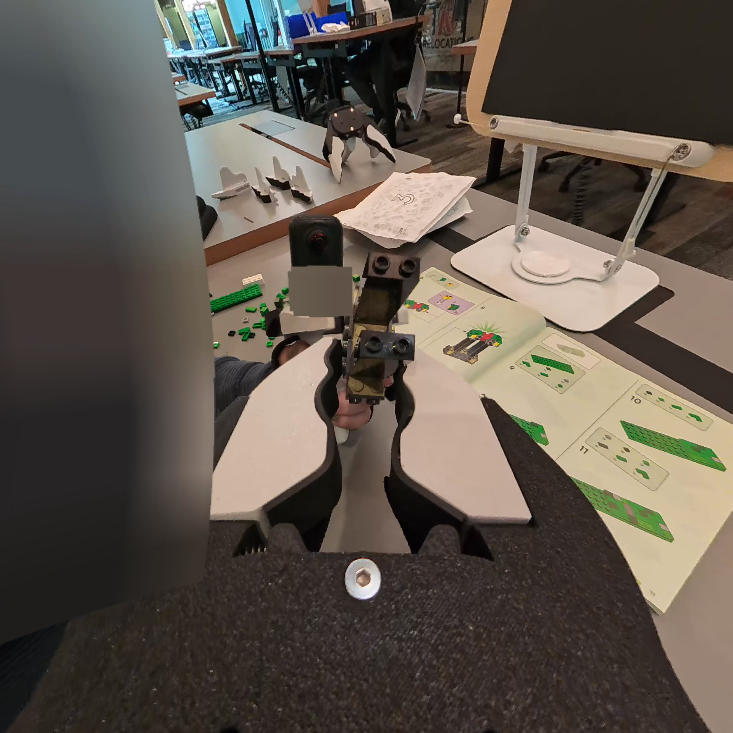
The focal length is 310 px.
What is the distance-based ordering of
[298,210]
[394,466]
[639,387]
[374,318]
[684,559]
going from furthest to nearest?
[298,210] > [639,387] > [684,559] > [374,318] > [394,466]

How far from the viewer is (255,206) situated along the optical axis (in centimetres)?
65.9

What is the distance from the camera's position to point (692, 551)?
8.28 inches

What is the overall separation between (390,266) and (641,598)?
0.292ft

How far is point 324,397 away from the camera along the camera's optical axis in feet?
0.318

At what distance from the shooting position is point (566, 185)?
1943 mm

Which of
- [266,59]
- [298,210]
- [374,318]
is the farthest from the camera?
[266,59]

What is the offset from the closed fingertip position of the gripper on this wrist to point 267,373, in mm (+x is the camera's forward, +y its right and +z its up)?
(132, -89, -16)

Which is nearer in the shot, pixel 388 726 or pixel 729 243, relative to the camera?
pixel 388 726

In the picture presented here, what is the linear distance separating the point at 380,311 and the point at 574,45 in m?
0.381

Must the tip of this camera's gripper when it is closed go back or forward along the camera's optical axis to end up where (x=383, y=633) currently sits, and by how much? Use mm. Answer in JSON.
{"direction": "back", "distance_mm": 100}

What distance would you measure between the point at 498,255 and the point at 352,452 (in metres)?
0.371

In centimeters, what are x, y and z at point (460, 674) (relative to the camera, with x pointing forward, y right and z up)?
(4.0, 1.2, -4.0)

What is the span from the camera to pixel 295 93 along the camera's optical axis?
401.8cm

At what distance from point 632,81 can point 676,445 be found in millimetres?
311

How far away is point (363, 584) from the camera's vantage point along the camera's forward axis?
5.2 cm

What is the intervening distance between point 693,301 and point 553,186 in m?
2.182

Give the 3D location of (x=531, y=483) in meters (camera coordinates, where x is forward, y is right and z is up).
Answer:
(0.069, 0.037, -0.026)

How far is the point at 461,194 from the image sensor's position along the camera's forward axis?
1.720ft

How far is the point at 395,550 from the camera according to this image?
0.780 ft

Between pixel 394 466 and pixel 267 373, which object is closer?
pixel 394 466

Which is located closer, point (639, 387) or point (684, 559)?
point (684, 559)

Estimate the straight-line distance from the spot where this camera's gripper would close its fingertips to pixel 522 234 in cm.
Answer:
44.2

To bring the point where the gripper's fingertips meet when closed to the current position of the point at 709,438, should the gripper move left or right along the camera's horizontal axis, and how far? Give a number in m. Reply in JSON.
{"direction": "right", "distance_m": 0.287}

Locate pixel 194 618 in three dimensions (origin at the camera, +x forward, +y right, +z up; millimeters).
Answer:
(45, -25, -37)

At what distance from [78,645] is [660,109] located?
433 mm

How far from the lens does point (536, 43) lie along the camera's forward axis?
0.314m
